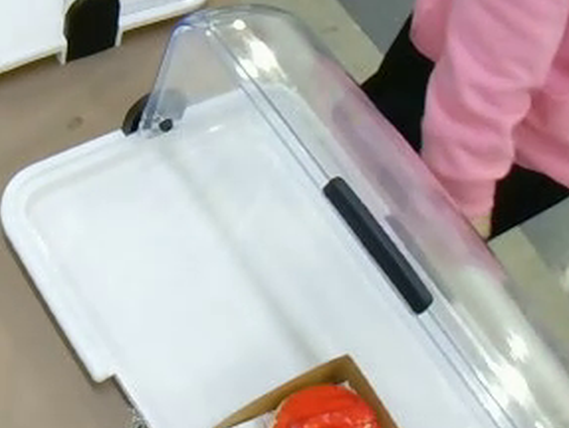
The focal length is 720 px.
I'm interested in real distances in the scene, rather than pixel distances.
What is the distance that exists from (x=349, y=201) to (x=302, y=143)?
0.167 feet

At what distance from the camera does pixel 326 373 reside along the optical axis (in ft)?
1.77

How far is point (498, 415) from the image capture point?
0.39m

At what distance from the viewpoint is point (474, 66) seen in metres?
0.53

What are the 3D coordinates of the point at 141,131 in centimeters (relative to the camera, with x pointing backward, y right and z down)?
(-59.0, -11.9, -6.9)

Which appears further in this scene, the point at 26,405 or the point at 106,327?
the point at 106,327

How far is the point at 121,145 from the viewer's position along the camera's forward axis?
1.941 feet

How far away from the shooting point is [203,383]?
53.2 centimetres

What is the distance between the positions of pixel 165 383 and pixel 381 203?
0.22 meters

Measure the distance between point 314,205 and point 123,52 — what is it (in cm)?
23.7

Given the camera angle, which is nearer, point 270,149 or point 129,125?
point 129,125

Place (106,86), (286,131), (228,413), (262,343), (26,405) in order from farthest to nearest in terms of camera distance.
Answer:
(106,86) → (262,343) → (228,413) → (26,405) → (286,131)

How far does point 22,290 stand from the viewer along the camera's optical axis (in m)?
0.53

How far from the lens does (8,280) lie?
529 millimetres

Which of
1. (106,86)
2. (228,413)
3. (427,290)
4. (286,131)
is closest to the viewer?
(427,290)

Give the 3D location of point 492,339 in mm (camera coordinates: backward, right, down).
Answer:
(-409, 123, 74)

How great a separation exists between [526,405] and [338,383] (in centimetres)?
18.5

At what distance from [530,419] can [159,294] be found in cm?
29.9

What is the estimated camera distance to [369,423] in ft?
1.71

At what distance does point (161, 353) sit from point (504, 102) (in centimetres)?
32.7

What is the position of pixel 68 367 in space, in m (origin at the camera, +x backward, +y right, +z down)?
(-0.511, -0.162, 0.113)

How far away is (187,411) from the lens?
1.693 feet

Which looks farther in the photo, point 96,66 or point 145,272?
point 96,66
